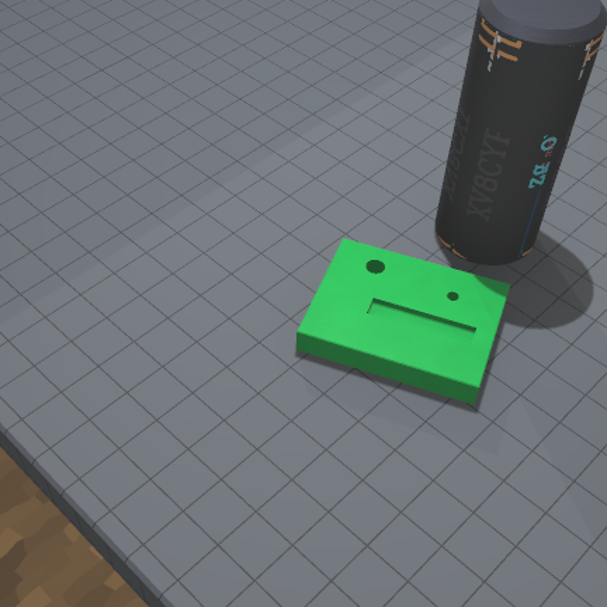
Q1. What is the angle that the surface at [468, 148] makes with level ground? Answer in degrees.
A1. About 90°.

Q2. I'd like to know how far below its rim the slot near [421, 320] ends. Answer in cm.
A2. About 0.3 cm.

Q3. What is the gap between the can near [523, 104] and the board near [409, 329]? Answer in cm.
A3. About 1.7 cm.

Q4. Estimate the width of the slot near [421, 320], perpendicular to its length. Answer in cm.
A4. About 1.1 cm.

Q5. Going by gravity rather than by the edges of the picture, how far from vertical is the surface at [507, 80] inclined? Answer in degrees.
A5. About 0°.

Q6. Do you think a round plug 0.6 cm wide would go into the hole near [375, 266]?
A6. Yep.

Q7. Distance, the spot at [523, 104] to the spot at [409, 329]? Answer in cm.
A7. About 11.0 cm.

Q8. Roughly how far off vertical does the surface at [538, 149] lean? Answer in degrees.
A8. About 0°.

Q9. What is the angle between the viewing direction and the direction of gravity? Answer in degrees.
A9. About 42°.

